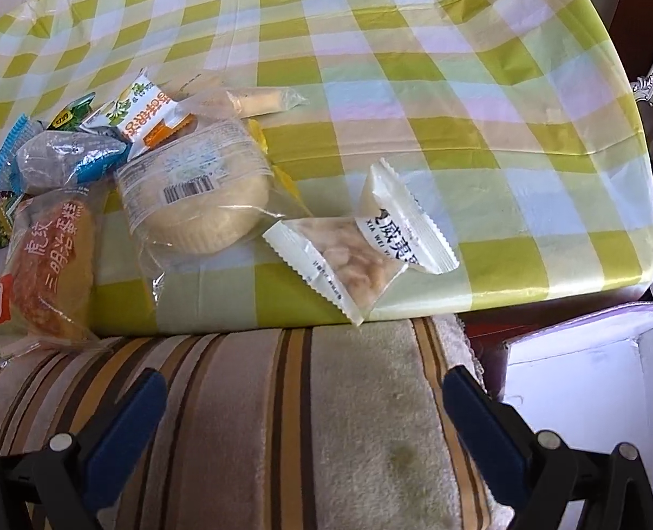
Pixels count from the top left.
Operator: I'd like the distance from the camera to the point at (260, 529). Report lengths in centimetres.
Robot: 7.8
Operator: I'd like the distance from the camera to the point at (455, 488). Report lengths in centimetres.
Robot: 9.1
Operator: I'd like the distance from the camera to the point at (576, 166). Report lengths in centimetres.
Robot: 21.1
